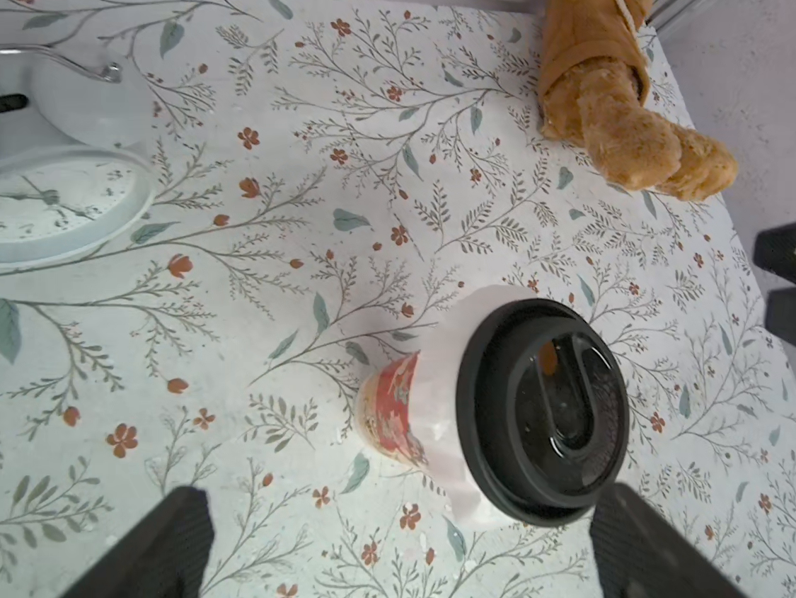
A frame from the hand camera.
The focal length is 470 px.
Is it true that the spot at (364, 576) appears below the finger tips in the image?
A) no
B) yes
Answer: B)
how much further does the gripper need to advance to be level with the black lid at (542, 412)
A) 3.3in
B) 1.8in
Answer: A)
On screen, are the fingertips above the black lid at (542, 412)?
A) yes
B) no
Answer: B)
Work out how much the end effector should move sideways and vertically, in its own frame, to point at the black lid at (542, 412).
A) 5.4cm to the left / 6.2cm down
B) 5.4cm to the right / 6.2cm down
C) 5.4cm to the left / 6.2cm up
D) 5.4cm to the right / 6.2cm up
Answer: B)
